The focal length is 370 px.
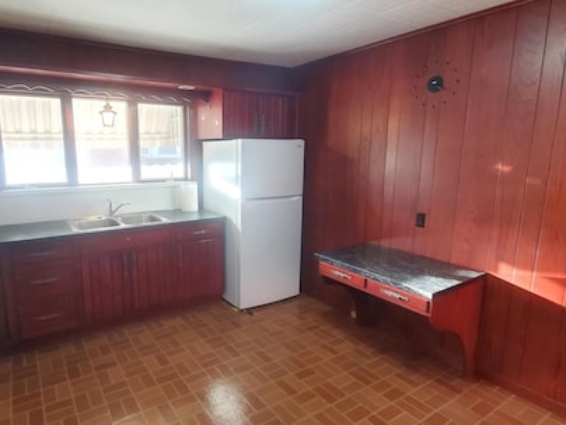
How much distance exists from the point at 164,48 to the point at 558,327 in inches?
124

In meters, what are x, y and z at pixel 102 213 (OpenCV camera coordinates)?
(-1.65, 0.01, 3.13)

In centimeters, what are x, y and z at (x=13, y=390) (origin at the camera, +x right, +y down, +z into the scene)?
(-166, 110, 203)

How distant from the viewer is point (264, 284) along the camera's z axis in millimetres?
3446

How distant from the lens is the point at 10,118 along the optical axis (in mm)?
2625

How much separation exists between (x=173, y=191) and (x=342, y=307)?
196 cm

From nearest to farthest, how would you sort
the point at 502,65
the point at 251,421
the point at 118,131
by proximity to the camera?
the point at 251,421 < the point at 502,65 < the point at 118,131

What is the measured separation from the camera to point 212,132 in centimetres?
335

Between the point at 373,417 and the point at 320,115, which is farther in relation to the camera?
the point at 320,115

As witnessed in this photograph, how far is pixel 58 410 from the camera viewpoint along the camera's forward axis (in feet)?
6.31

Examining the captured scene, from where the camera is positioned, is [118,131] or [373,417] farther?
[118,131]

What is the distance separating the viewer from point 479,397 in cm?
241

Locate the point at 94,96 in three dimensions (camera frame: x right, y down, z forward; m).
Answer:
(-1.64, -1.01, 2.96)

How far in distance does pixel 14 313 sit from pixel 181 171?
1940 mm

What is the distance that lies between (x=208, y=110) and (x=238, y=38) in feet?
2.95

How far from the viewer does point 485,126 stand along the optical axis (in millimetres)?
2489

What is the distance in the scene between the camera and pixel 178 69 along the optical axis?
9.58ft

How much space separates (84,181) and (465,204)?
9.89 feet

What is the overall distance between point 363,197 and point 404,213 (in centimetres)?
38

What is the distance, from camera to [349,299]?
342 cm

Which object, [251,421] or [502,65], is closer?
[251,421]

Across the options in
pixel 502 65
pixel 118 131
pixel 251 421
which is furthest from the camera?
pixel 118 131

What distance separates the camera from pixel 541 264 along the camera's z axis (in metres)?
2.35
